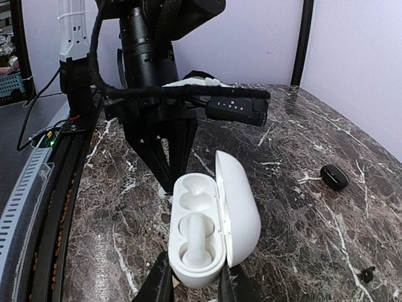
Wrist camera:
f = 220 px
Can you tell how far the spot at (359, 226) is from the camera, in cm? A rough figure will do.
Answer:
24
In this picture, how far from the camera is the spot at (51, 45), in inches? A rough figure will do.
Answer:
21
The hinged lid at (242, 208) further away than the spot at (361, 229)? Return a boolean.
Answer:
False
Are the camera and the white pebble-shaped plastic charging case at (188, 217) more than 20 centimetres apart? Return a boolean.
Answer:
False
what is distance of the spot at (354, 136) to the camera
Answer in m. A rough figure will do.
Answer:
0.46
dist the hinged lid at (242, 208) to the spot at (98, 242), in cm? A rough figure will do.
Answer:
21
